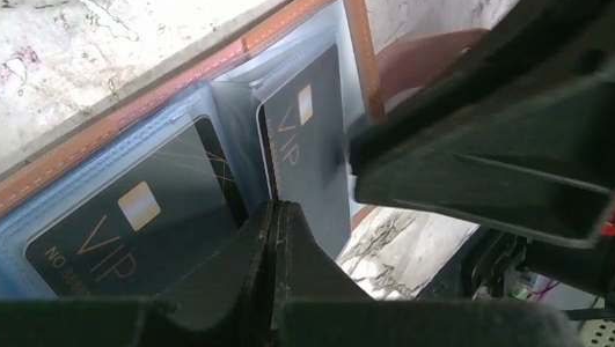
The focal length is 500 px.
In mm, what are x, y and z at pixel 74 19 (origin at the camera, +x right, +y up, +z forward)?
(-53, 36, 112)

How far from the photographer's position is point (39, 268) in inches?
4.49

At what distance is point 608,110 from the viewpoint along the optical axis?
15.2cm

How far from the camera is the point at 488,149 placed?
16.0cm

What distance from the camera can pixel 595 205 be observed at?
0.16m

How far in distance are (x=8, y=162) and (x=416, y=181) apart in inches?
4.63

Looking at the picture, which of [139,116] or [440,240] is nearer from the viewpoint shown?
[139,116]

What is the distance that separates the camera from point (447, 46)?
0.21 metres

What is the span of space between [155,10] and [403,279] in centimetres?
19.9

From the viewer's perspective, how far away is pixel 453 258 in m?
0.32

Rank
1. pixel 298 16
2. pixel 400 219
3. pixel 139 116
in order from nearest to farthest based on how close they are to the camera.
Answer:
pixel 139 116 → pixel 298 16 → pixel 400 219

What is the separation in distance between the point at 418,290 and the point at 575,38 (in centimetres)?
18.3

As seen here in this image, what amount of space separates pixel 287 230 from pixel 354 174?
70mm

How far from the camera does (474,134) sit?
0.513ft

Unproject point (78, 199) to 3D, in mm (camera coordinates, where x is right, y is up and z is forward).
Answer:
(-54, -6, 117)

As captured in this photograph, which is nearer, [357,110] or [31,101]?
[31,101]

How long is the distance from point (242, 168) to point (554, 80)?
9.4cm

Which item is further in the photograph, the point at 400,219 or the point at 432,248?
the point at 432,248

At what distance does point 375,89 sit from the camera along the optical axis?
7.72 inches

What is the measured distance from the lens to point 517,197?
17.3 centimetres

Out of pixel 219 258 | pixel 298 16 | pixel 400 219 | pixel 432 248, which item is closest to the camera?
pixel 219 258

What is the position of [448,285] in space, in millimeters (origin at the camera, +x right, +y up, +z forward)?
(91, -71, 326)

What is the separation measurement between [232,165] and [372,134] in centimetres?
5.4
